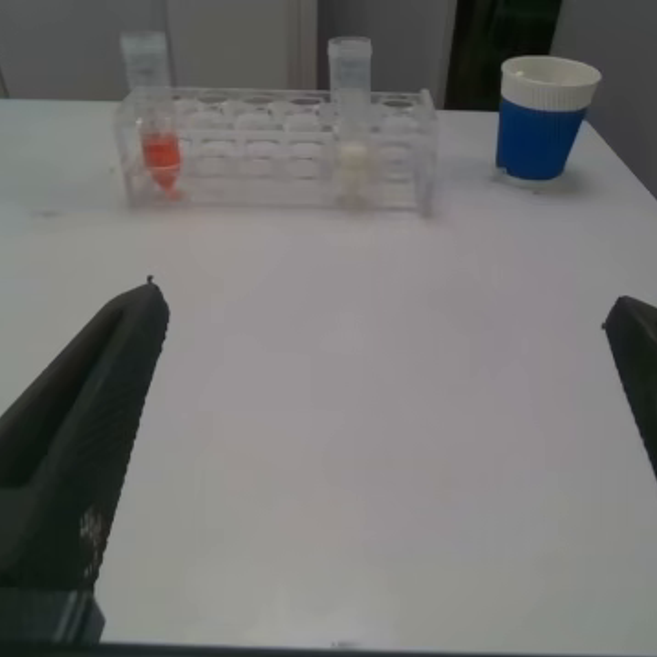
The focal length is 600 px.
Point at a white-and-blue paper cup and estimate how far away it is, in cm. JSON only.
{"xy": [547, 83], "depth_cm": 44.9}
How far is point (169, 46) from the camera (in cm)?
127.9
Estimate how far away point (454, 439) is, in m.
0.294
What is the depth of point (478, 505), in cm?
26.4
